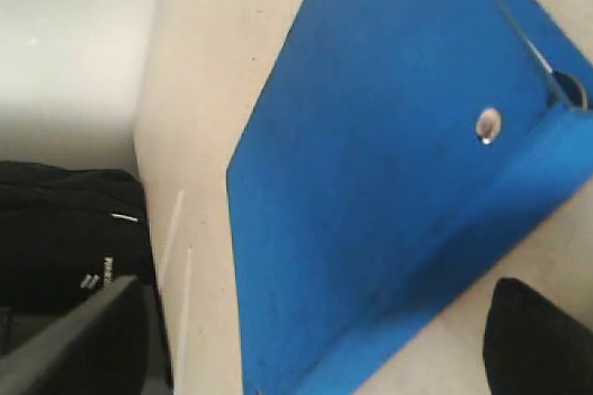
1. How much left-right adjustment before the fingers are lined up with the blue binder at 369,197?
1.5 cm right
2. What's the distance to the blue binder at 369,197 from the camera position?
15.7 cm
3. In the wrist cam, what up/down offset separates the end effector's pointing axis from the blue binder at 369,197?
1.0 cm up
